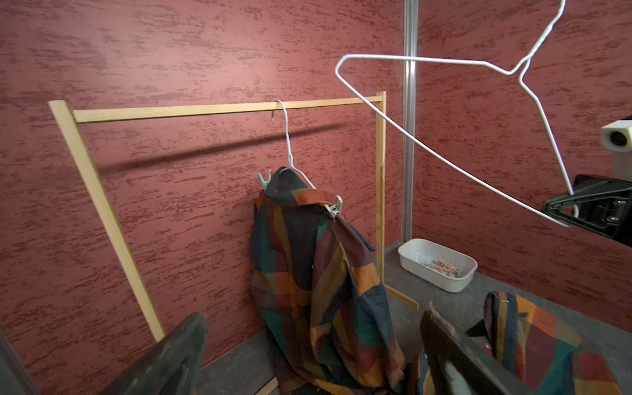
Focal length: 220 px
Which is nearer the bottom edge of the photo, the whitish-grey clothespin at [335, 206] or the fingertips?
The fingertips are closer to the bottom edge than the whitish-grey clothespin at [335, 206].
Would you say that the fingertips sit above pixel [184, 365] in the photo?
Yes.
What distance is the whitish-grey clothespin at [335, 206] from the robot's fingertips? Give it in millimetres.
I estimate 229 millimetres.
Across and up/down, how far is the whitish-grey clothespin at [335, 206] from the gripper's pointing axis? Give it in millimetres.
Go 31 millimetres right and 70 millimetres down.
